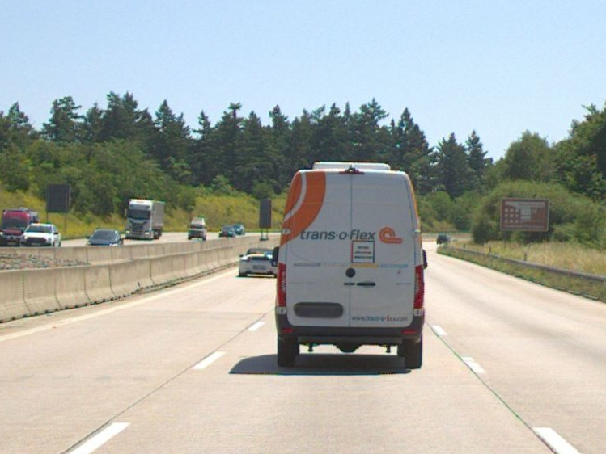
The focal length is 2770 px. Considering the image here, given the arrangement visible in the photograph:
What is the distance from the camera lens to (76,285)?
66.2 metres

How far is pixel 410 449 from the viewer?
21.5 meters

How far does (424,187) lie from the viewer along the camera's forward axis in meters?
34.6

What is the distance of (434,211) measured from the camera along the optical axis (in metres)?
34.6

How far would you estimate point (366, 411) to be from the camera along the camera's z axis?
26.4 metres

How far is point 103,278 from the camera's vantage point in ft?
233

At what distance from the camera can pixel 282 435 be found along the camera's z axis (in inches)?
899

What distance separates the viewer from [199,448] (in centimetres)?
2145

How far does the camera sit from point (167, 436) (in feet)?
74.3
